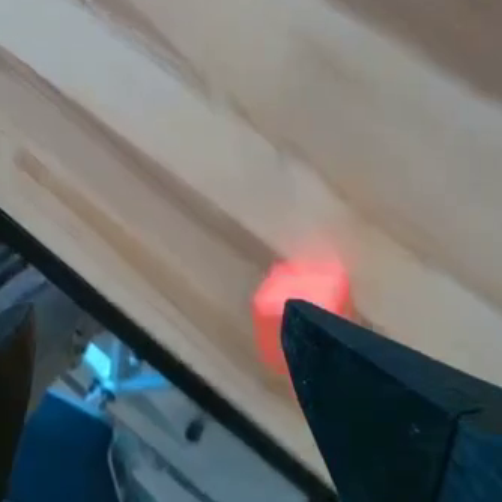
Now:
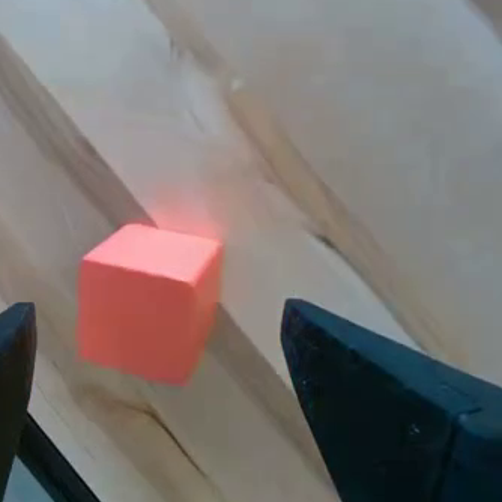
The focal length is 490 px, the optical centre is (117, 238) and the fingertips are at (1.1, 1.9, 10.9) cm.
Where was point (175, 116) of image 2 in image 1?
[290, 195]
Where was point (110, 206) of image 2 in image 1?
[260, 260]
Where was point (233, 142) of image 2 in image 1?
[335, 204]
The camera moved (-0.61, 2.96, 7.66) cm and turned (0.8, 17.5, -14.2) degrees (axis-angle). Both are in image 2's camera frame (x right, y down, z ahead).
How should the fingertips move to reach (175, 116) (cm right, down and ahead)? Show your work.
Match in image 1: (290, 195)
Lens distortion: small
Corrected for the turn = (290, 195) rotated by (-0.8, -17.5, 14.2) degrees = (139, 227)
Parallax in y = 227 - 116 = 111 px
Pixels from centre = 227 - 238 = -11 px
Depth = (focal length * move down - pixels from centre * move ahead) / parallax = (490 * 2.96 - (-11) * 7.66) / 111 = (1450.4 - (-84.26)) / 111 = 1534.66 / 111 = 13.8 cm
Right of the camera = (x - centre x) * depth / focal length = (175 - 117) * 13.8 / 490 = 1.6 cm
Down from the camera = (y - centre y) * depth / focal length = (116 - 238) * 13.8 / 490 = -3.4 cm
From the fingertips = (right, down, depth) - fingertips = (1.6, -3.4, 13.8) - (1.1, 1.9, 10.9) = (0.5, -5.3, 2.9) cm
If I closed now, would that point be between the fingertips? no
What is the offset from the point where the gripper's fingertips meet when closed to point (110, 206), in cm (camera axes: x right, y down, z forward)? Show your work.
Match in image 1: (260, 260)
Lens distortion: small
Corrected for the turn = (260, 260) rotated by (-0.8, -17.5, 14.2) degrees = (98, 281)
Parallax in y = 281 - 206 = 75 px
Pixels from centre = 281 - 238 = 43 px
Depth = (focal length * move down - pixels from centre * move ahead) / parallax = (490 * 2.96 - 43 * 7.66) / 75 = (1450.4 - 329.38) / 75 = 1121.02 / 75 = 14.9 cm
Right of the camera = (x - centre x) * depth / focal length = (110 - 117) * 14.9 / 490 = -0.2 cm
Down from the camera = (y - centre y) * depth / focal length = (206 - 238) * 14.9 / 490 = -1.0 cm
From the fingertips = (right, down, depth) - fingertips = (-0.2, -1.0, 14.9) - (1.1, 1.9, 10.9) = (-1.3, -2.9, 4.0) cm
If I closed now, would that point be between the fingertips? no
